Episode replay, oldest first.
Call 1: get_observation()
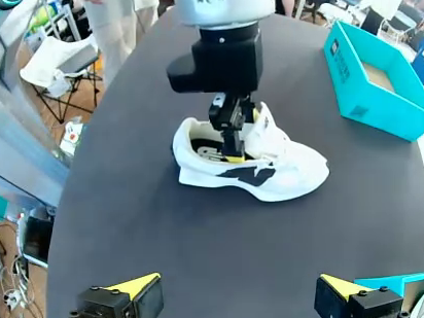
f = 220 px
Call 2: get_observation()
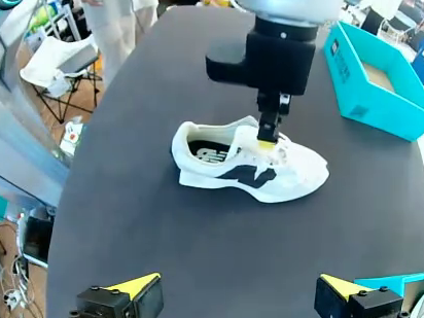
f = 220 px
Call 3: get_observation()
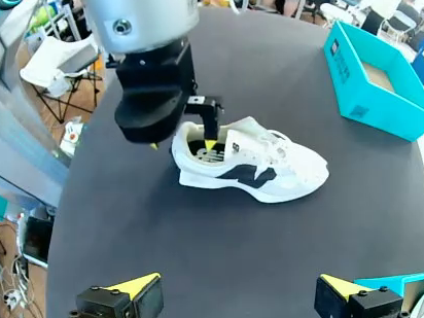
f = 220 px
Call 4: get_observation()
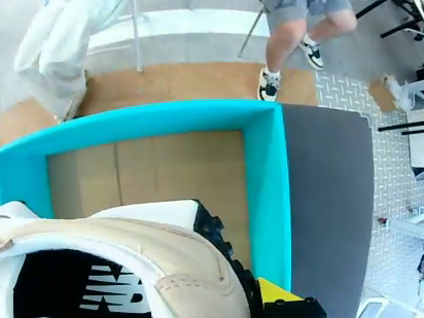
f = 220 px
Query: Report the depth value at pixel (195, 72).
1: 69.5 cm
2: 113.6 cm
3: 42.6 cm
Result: 2
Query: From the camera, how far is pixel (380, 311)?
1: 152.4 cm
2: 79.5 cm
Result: 2
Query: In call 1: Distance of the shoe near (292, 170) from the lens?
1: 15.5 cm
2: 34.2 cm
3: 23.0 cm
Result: 2
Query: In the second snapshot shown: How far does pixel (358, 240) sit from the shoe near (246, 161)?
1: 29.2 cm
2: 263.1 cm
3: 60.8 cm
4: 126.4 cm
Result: 1
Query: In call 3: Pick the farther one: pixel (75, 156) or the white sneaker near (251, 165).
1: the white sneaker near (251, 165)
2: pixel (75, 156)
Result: 2
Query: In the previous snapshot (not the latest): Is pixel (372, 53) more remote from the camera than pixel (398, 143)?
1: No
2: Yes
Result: 2
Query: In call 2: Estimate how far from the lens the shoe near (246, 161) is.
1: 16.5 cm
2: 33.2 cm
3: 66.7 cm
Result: 2
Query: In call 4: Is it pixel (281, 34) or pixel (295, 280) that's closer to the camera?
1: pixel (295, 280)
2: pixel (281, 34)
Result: 1
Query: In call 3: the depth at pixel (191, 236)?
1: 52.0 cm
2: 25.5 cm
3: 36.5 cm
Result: 3
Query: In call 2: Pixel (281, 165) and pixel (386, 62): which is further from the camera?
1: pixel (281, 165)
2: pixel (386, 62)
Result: 2
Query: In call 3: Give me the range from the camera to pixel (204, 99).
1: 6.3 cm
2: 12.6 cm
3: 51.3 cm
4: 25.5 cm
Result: 4
